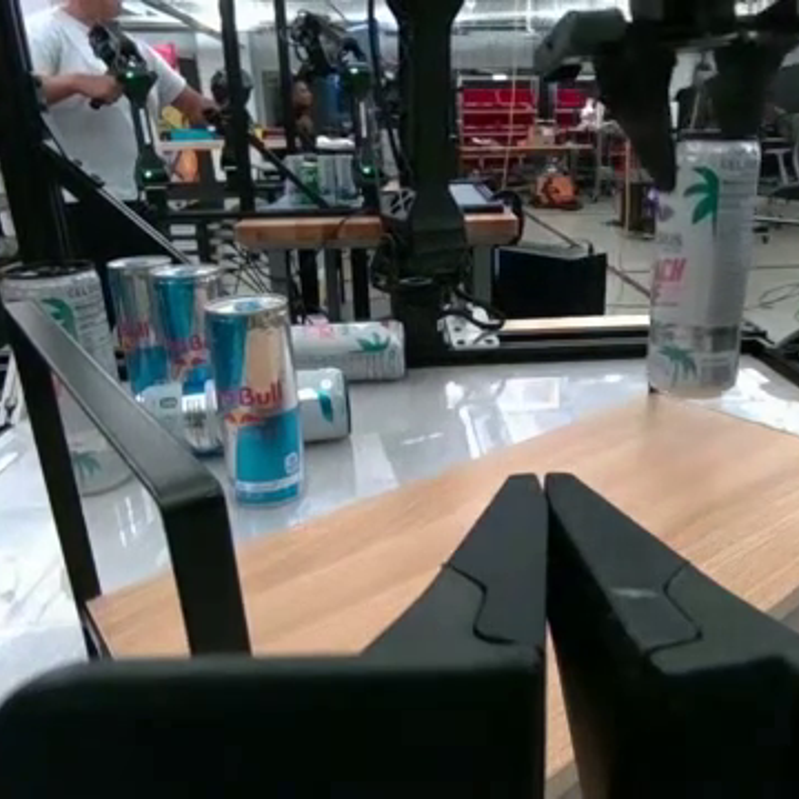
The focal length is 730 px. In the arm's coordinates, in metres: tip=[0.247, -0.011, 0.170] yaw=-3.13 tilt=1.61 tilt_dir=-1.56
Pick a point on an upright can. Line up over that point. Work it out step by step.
Upright can: at (702, 263)
Spot straight below the gripper: below the picture
Gap right in the picture ≈ 0.128 m
Gap up in the picture ≈ 0.339 m
Picture right, in the arm's axes = (cos(yaw), sin(yaw)) = (cos(-3.13), sin(-3.13)) = (-1.000, -0.012)
Picture up, in the arm's axes = (-sin(yaw), cos(yaw)) = (0.012, -1.000)
Move = gap right × picture right + gap up × picture up = 0.128 × (-1.000, -0.012) + 0.339 × (0.012, -1.000) = (-0.124, -0.341) m
New position = tip + move = (0.247, -0.011) + (-0.124, -0.341) = (0.123, -0.352) m
Length of the move = √((-0.124)² + (-0.341)²) = 0.363 m
Already lined up (within 0.02 m)? 0.363 ≥ 0.02, so no
